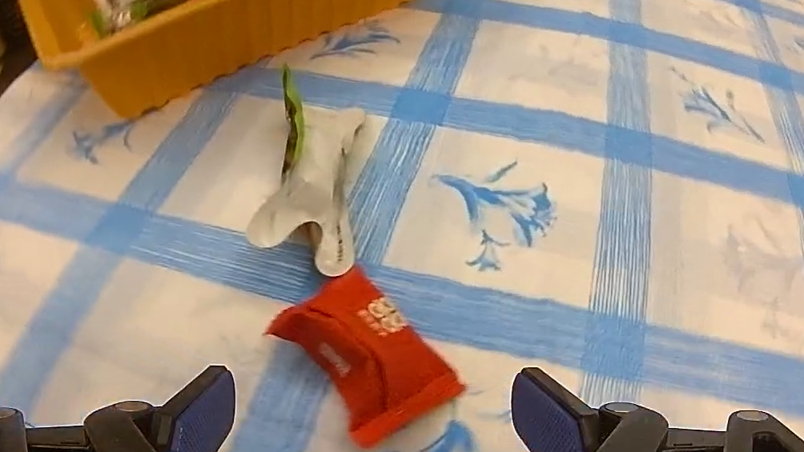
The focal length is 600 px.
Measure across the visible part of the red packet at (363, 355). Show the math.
Physical span ≈ 5.7 cm
Endpoints: (314, 295), (415, 419)
Apparent span = √((415 − 314)² + (419 − 295)²) = 160 px
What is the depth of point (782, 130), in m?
0.294
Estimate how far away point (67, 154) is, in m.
0.311
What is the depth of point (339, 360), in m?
0.205
